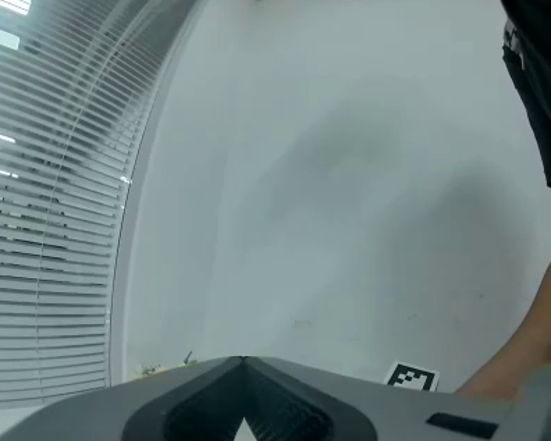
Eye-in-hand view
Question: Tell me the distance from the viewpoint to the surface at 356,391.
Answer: 5.8 centimetres

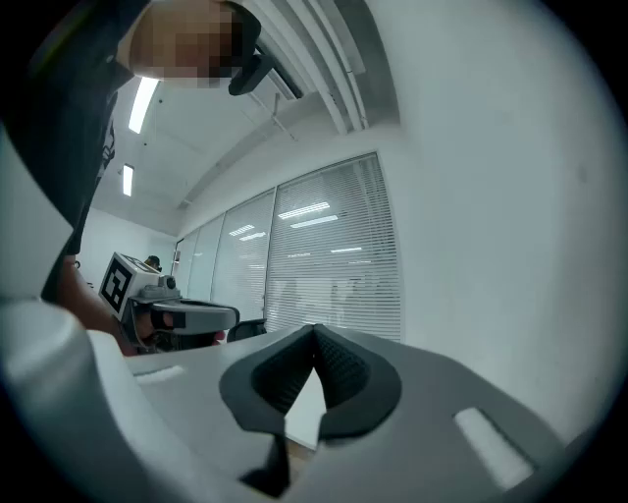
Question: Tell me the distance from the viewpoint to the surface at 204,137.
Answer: 194.0 centimetres

